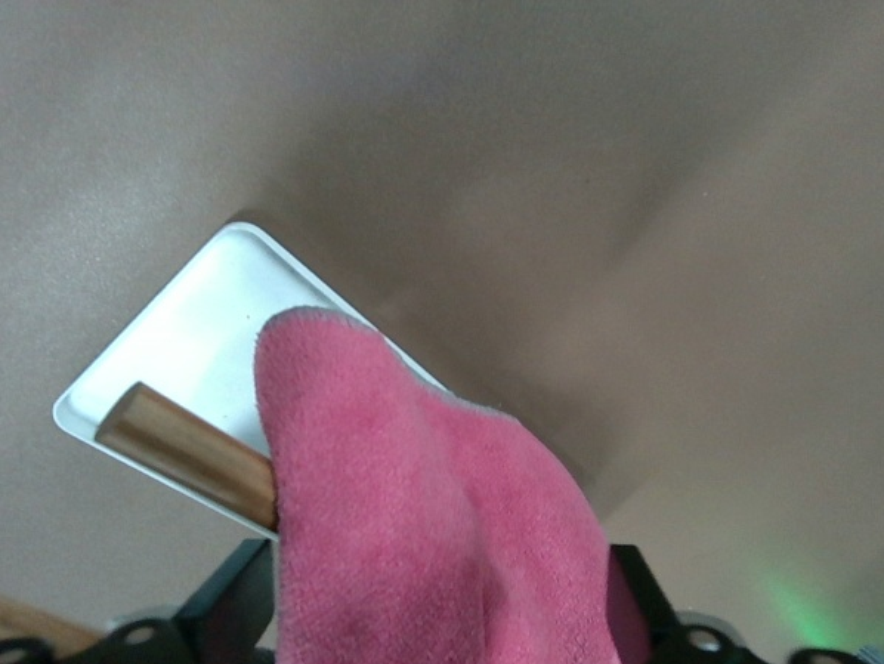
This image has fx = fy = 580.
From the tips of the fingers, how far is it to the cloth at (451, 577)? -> 20 millimeters
